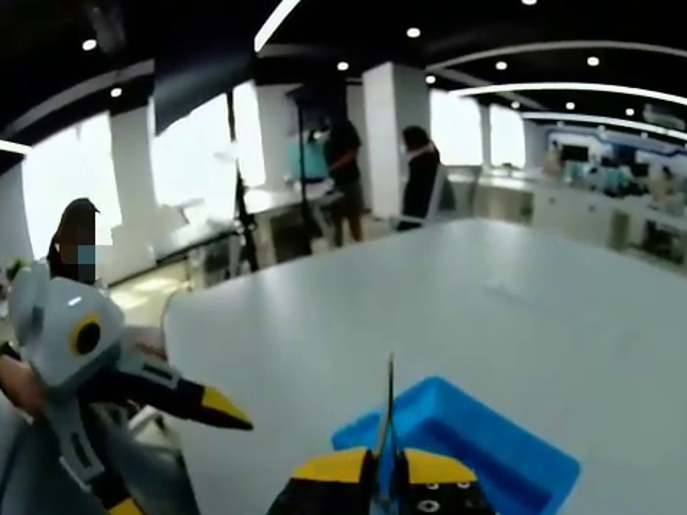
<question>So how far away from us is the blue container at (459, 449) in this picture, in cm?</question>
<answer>About 22.8 centimeters</answer>
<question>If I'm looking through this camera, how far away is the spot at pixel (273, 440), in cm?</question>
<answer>About 27.2 centimeters</answer>
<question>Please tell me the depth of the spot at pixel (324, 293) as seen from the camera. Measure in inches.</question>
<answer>About 23.9 inches</answer>
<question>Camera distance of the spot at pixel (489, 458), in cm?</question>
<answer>About 20.8 centimeters</answer>
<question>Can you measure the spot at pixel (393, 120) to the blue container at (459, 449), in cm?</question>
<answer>About 391.7 centimeters</answer>
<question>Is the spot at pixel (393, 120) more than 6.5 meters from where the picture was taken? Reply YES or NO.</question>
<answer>NO</answer>
